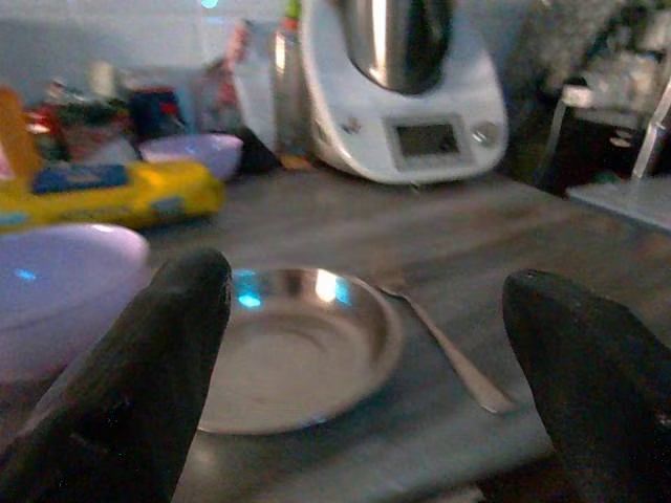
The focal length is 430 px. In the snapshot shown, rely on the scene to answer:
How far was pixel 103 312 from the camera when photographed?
235 mm

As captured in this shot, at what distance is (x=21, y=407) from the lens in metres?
0.235

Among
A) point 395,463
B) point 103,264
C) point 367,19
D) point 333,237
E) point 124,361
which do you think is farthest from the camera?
point 367,19

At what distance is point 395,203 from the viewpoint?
1.756ft

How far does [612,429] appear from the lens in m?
0.065

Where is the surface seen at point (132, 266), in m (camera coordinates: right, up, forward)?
(-0.136, -0.011, 0.284)

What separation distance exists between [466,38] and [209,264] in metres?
0.689

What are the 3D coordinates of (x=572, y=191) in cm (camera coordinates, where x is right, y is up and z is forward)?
(33.1, 8.3, 59.4)

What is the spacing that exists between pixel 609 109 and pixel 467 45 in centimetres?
25.9

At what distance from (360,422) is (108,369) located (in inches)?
7.34

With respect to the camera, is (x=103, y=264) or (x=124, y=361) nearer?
(x=124, y=361)

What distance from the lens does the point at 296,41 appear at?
67.0cm

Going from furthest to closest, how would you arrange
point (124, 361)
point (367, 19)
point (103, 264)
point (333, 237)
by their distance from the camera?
1. point (367, 19)
2. point (333, 237)
3. point (103, 264)
4. point (124, 361)

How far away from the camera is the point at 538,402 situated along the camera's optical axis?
0.088 meters

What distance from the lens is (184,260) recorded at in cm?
9.0

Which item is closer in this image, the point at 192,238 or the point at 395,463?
the point at 395,463

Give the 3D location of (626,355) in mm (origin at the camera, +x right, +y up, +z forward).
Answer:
(44, -16, 64)

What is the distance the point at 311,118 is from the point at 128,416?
25.40 inches

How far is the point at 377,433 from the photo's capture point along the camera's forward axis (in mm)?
219

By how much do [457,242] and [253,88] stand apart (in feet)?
1.385

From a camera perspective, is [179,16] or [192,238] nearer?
[192,238]

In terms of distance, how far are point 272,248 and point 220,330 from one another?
32.6cm

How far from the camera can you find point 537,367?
8.7cm
